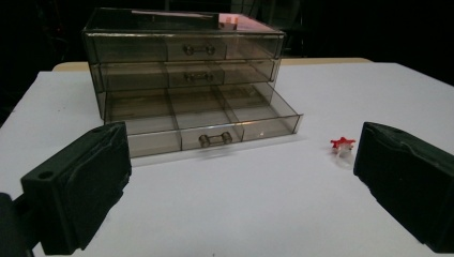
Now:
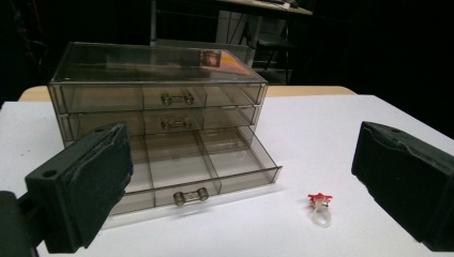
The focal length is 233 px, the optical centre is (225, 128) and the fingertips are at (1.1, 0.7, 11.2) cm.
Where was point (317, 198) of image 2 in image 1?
[340, 142]
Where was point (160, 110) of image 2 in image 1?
[182, 63]
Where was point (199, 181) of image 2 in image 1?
[222, 124]
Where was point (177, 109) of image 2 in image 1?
[198, 62]
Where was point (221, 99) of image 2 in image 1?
[240, 51]
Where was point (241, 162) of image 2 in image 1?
[262, 116]
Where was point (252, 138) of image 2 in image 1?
[271, 94]
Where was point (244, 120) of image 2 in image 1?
[263, 76]
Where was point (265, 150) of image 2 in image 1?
[284, 101]
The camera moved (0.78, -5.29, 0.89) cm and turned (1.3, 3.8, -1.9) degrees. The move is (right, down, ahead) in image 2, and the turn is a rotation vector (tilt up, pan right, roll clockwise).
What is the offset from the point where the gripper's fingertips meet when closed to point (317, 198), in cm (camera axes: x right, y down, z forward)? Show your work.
Same point in image 1: (340, 142)
Lens distortion: small
Without the rotation = (340, 142) rotated by (-1.3, -3.8, 1.9) degrees = (321, 150)
Parallax in y = 150 - 198 = -48 px
Pixels from centre = 150 - 128 = 22 px
Depth = (focal length * move down - pixels from centre * move ahead) / parallax = (233 * (-5.29) - 22 * 0.89) / (-48) = (-1232.57 - 19.58) / (-48) = -1252.15 / (-48) = 26.1 cm
Right of the camera = (x - centre x) * depth / focal length = (317 - 225) * 26.1 / 233 = 10.3 cm
Down from the camera = (y - centre y) * depth / focal length = (198 - 128) * 26.1 / 233 = 7.8 cm
Offset = (right, down, depth) - fingertips = (10.3, 7.8, 26.1) - (1.1, 0.7, 11.2) = (9.2, 7.1, 14.9) cm
Would closing now pinch that exact spot? no
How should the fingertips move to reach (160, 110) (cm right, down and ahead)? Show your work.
Same point in image 1: (182, 63)
Lens distortion: small
Without the rotation = (182, 63) rotated by (-1.3, -3.8, 1.9) degrees = (168, 66)
Parallax in y = 66 - 110 = -44 px
Pixels from centre = 66 - 128 = -62 px
Depth = (focal length * move down - pixels from centre * move ahead) / parallax = (233 * (-5.29) - (-62) * 0.89) / (-44) = (-1232.57 - (-55.18)) / (-44) = -1177.39 / (-44) = 26.8 cm
Right of the camera ~ -7.7 cm
Down from the camera ~ -2.0 cm
Offset = (right, down, depth) - fingertips = (-7.7, -2.0, 26.8) - (1.1, 0.7, 11.2) = (-8.8, -2.7, 15.6) cm
Would closing now pinch that exact spot? no
